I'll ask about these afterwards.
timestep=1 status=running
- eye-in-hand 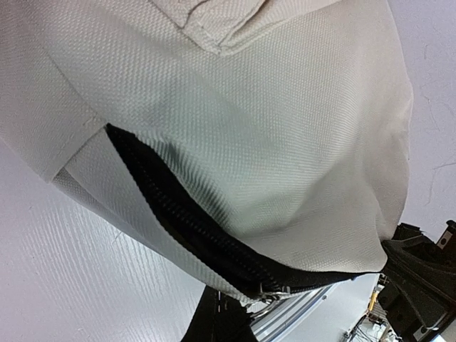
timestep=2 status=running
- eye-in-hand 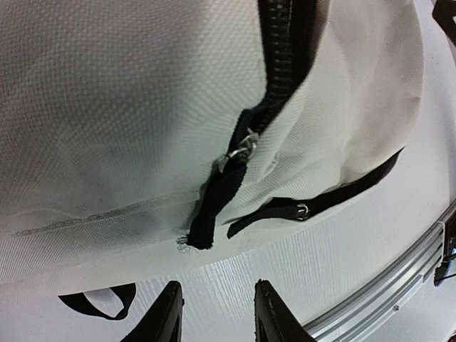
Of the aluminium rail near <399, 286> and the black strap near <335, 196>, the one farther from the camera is the aluminium rail.
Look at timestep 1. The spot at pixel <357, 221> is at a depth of 12 cm.
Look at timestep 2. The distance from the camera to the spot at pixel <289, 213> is 13 cm.
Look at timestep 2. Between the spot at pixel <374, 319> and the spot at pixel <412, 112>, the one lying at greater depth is the spot at pixel <374, 319>.
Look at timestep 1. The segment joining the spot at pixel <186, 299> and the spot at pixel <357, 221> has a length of 19 cm.
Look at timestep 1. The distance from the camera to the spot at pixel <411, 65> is 52 cm.
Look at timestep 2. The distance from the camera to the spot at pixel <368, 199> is 26 cm.
